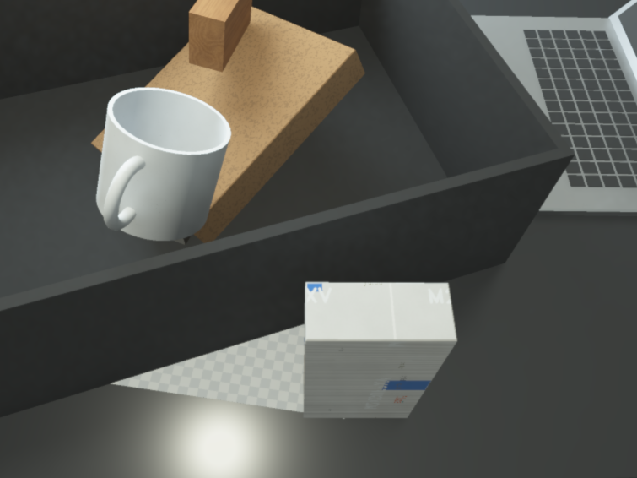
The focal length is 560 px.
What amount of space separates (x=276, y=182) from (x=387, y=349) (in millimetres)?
314

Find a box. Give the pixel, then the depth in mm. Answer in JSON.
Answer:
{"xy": [373, 346], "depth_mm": 338}

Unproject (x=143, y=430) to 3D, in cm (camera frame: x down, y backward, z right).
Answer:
(16.3, -47.4, -14.9)

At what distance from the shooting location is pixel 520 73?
70.5 cm

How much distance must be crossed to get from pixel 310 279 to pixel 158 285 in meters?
0.127

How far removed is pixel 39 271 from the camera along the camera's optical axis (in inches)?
21.54

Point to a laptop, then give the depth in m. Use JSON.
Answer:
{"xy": [588, 101], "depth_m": 0.681}

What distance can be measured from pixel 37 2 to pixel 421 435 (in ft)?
1.909

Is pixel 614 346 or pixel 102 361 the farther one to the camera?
pixel 614 346

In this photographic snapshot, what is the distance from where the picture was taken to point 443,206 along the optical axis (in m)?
0.427

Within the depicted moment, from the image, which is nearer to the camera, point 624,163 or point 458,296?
point 458,296

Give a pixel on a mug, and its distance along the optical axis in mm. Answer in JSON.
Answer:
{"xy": [161, 175], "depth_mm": 400}

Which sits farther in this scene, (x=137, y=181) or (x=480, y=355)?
(x=480, y=355)

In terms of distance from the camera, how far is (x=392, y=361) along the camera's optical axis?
14.20 inches

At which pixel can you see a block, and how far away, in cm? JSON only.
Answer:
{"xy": [218, 24], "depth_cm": 49.4}

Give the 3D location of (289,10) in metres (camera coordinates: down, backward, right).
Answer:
(-0.288, -0.702, -0.036)

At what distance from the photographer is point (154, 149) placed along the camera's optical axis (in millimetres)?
386

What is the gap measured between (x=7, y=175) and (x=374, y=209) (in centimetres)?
44.0

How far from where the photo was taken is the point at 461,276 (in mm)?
562

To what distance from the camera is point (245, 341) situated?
0.517 meters

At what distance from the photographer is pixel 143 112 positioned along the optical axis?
45.5 cm
